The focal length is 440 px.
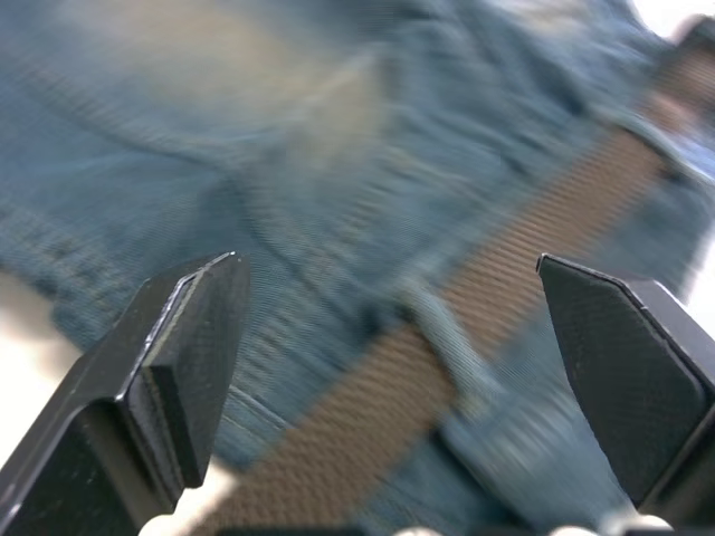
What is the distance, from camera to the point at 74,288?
0.162 m

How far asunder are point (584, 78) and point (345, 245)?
0.223m

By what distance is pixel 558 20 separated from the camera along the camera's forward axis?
33.0 centimetres

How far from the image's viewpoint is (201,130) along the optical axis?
8.36 inches

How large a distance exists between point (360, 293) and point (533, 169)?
0.425 feet

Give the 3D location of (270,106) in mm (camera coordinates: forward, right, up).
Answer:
(228, -45, 84)

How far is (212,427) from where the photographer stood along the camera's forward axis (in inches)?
3.06

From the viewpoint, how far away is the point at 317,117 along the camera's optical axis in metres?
0.233

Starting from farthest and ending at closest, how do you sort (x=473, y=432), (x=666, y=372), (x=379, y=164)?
(x=379, y=164), (x=473, y=432), (x=666, y=372)

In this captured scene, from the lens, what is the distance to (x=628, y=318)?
7.1cm

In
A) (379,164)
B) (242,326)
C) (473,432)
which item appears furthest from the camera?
(379,164)

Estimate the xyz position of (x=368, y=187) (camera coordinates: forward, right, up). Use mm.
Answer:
(219, 5, 40)

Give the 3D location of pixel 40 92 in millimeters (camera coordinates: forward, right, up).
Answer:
(201, -147, 81)

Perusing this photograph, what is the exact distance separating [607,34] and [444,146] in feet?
0.687

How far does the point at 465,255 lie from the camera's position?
203mm

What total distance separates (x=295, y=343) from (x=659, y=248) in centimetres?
19.5

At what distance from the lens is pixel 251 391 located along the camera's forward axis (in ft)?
0.529

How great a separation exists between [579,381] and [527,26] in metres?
0.315

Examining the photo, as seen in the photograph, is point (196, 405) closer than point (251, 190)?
Yes

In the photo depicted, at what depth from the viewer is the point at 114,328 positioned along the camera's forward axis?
2.58 inches

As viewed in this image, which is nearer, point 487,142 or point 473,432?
point 473,432

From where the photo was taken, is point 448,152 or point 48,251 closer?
point 48,251

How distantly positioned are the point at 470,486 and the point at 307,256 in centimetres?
11.0
